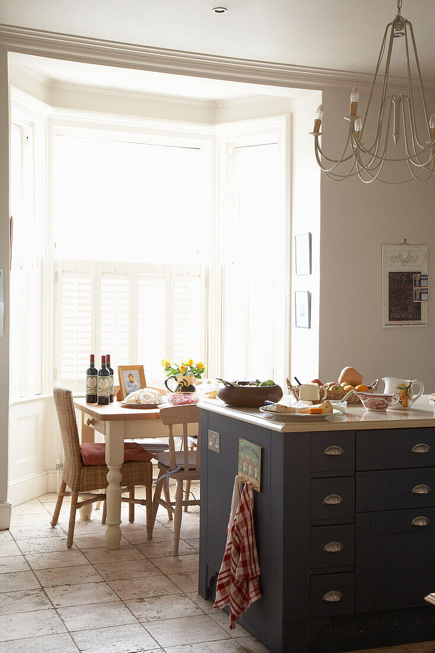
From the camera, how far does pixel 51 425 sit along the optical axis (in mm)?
5023

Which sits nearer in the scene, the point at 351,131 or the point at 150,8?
the point at 351,131

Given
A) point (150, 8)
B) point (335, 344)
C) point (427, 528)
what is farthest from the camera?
point (335, 344)

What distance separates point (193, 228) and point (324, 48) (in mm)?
1793

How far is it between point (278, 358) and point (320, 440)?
105 inches

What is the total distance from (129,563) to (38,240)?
2.52 metres

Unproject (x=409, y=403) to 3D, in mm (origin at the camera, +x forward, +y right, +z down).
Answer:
(2795, 822, 331)

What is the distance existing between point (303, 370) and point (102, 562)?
80.1 inches

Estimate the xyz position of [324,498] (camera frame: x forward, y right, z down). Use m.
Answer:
(2.46, 0.40, 0.65)

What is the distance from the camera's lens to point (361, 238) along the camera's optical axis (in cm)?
471

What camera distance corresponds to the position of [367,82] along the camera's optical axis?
15.5 feet

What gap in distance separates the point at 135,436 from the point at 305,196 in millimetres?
2197

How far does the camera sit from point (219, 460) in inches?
116

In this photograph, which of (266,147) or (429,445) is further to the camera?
(266,147)

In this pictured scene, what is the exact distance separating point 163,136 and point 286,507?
3.69 metres

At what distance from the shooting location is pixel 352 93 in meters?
2.57

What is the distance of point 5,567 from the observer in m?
3.50

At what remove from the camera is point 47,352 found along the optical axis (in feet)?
16.3

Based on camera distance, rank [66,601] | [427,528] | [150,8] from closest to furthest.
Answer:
[427,528]
[66,601]
[150,8]

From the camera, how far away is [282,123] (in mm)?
5109

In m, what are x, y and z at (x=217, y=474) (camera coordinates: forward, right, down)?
(2.98, 0.00, 0.67)

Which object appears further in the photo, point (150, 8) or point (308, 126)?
point (308, 126)

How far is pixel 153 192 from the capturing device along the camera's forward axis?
17.4 feet
